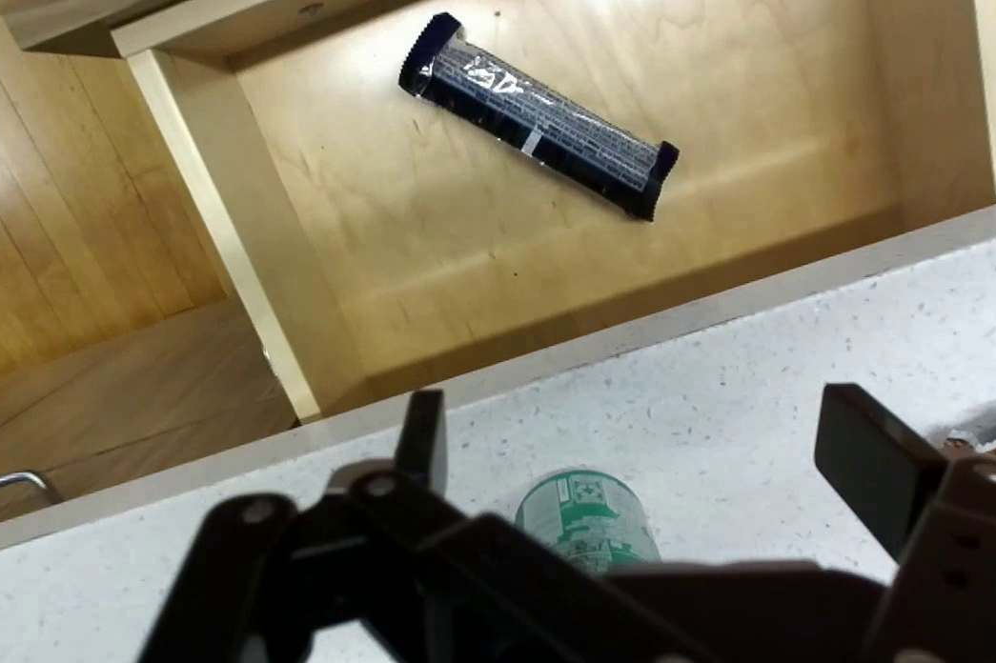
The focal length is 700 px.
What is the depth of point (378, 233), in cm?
41.6
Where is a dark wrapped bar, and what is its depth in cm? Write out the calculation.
Position in the image: (542, 120)
Edge pixels: (414, 44), (661, 190)
Span in the image = sqrt((661 - 414)^2 + (190 - 44)^2) = 287 px
Actual span ≈ 15.5 cm
Depth = focal length * actual span / span in the image = 700 * 15.5 / 287 = 37.8 cm
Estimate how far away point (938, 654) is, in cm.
7.2
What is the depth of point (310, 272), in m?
0.407
